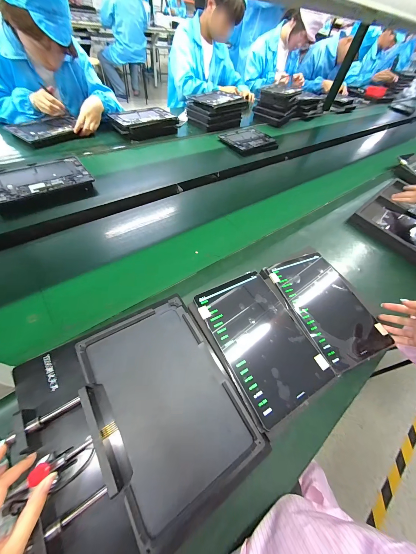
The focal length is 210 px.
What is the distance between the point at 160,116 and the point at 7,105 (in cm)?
58.7

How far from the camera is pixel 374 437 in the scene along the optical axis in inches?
41.43

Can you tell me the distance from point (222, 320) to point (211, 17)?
165.7 centimetres

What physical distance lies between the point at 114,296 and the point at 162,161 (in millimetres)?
700

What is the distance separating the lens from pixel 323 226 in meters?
0.660

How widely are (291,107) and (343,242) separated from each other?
1.032 meters

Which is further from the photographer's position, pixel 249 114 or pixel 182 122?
pixel 249 114

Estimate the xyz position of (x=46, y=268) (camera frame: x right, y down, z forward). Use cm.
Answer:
(-47.0, -2.3, 59.9)

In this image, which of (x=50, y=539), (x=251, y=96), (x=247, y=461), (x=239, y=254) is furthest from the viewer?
(x=251, y=96)

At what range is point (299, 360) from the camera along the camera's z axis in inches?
14.93

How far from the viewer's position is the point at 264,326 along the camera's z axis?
0.404 m

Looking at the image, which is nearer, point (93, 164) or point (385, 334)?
point (385, 334)

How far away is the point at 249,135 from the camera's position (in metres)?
0.980

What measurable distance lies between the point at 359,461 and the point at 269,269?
46.84 inches

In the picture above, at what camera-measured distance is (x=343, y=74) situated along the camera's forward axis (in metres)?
1.296

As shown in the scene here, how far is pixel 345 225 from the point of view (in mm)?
681

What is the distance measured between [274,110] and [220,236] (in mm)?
978

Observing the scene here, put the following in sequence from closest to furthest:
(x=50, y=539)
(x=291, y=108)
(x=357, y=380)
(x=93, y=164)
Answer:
(x=50, y=539) → (x=357, y=380) → (x=93, y=164) → (x=291, y=108)

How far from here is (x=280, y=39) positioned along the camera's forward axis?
1417mm

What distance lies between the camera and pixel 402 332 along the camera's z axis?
0.427 meters

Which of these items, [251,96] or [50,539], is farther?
[251,96]

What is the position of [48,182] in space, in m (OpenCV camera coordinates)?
(-0.461, -0.274, 0.597)

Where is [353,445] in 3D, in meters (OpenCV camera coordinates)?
(0.721, 0.837, 1.025)
